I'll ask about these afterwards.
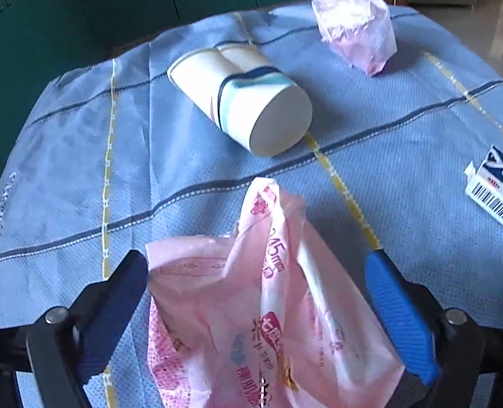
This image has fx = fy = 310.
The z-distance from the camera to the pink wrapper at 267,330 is 11 centimetres.
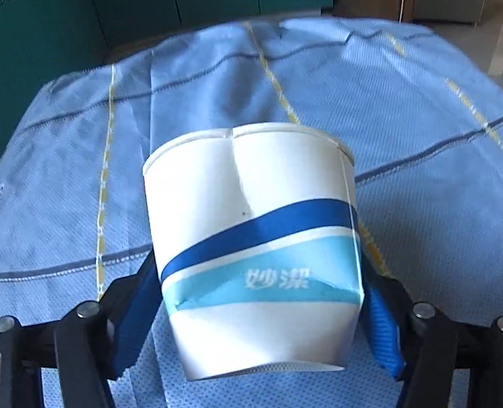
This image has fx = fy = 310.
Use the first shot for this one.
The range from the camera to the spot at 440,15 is 129 centimetres.
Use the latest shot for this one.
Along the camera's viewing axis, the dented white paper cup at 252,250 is 9 centimetres out.
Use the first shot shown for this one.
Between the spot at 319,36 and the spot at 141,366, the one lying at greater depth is the spot at 319,36.
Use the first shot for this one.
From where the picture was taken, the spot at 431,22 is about 29 centimetres away.
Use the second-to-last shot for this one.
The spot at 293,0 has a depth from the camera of 143 centimetres.
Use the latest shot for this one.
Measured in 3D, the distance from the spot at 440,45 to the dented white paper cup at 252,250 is 36 centimetres.
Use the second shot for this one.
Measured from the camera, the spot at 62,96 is 28 centimetres away.
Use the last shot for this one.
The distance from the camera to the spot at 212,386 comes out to 13 centimetres.
